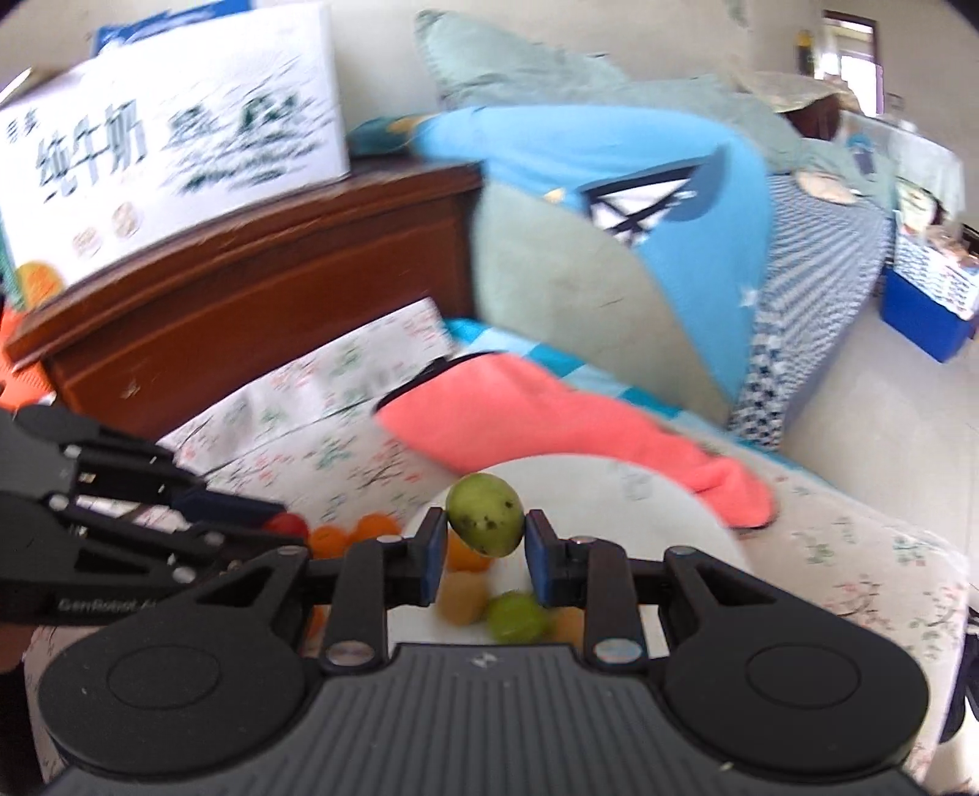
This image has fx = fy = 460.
(1) the green fruit seen at [484, 507], width
(Unit: cm)
Solution: Around 2.8 cm.
(2) Could you work out the distance between the white plate seen at [630, 507] and the green fruit seen at [484, 507]? (Unit: cm)
Solution: Around 16.5 cm.
(3) Now find how far the floral cloth seen at [297, 438] is from the coral towel seen at [484, 410]. (Unit: cm)
Solution: Around 16.6 cm.
